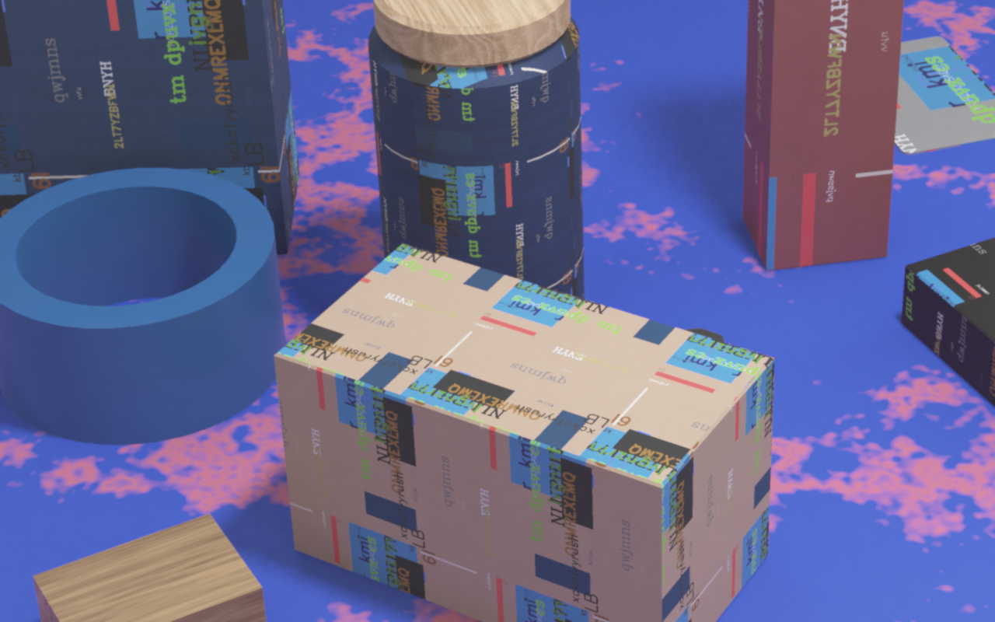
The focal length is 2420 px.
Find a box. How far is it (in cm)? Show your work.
Position in the image: (525, 449)
Opposite edges: (277, 381), (768, 532)
Apparent span = √((768 − 277)² + (532 − 381)²) = 514 px
True span ≈ 15.8 cm
Depth = focal length × true span / apparent span = 2420 × 15.8 / 514 = 74.4 cm
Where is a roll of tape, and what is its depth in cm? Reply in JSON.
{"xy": [145, 346], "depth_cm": 79.7}
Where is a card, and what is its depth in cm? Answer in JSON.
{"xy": [940, 99], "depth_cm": 99.0}
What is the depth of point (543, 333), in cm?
72.9
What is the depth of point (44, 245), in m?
0.856
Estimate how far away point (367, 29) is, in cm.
106.1
